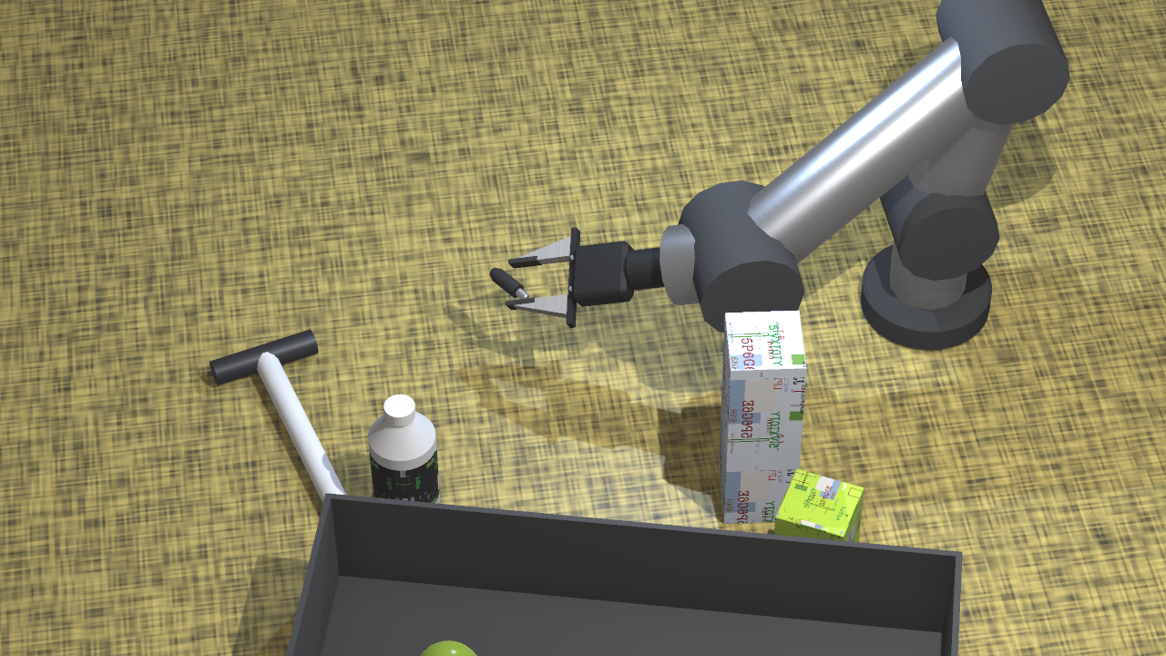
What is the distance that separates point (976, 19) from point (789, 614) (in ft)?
1.962

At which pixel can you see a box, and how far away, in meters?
(760, 413), 2.709 meters

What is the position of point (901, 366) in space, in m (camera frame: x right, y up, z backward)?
(0.331, -0.040, -2.971)

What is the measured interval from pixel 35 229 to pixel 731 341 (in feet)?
2.836

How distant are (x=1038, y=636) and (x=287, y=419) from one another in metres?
0.781

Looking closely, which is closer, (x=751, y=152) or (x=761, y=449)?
(x=761, y=449)

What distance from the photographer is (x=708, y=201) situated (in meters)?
2.801

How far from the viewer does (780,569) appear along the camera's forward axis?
2.693 m

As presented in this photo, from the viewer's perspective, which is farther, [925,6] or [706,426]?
[925,6]

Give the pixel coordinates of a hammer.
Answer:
(284, 398)

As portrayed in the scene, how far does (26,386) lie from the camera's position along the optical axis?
9.720 ft

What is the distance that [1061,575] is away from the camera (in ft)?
9.125

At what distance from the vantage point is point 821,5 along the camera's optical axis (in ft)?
11.049

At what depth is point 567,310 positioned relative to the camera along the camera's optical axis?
2860mm

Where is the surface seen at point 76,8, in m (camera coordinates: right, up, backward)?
(-0.597, 0.377, -3.375)

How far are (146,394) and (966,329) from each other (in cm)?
85.3

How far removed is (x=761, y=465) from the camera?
108.85 inches

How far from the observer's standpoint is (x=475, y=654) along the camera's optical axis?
104.99 inches

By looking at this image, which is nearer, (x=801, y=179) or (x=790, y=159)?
(x=801, y=179)
